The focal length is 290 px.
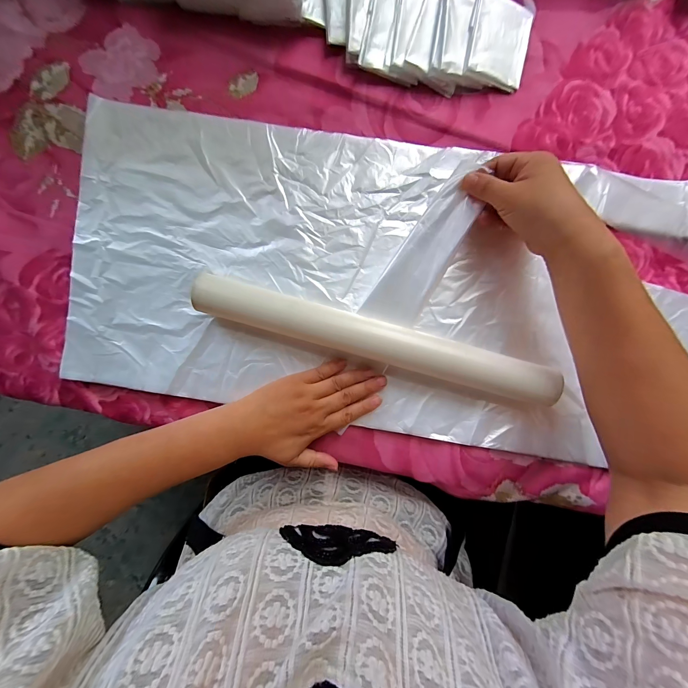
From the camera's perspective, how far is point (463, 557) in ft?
1.181

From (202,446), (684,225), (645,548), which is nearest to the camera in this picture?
(645,548)

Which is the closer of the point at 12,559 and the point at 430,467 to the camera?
the point at 12,559

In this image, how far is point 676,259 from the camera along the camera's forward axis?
0.309 m

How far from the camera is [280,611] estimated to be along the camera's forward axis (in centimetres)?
19.1

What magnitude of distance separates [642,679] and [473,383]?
0.190 meters

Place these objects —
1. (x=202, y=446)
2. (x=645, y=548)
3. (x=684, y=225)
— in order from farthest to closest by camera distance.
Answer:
(x=684, y=225) → (x=202, y=446) → (x=645, y=548)

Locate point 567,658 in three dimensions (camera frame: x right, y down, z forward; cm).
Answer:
(13.5, 19.0, 17.7)

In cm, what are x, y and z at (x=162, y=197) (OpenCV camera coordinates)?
(-19.8, -16.0, 31.9)

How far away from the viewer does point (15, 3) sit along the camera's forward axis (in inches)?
12.55

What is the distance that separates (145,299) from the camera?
32.4 cm

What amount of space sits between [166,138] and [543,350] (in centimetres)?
46.5

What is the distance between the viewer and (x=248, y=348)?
31.8cm

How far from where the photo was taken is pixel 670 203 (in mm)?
302

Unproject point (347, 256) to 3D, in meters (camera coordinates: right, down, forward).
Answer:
(0.004, -0.094, 0.315)

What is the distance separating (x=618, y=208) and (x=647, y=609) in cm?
33.8

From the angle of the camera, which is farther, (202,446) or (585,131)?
(585,131)

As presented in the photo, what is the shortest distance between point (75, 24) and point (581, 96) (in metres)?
0.553

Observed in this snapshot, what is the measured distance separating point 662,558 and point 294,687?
221 millimetres

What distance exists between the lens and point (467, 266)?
311 millimetres

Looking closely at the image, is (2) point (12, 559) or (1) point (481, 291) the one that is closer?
(2) point (12, 559)

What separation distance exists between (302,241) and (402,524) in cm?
33.9

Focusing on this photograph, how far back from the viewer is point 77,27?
32.0 cm
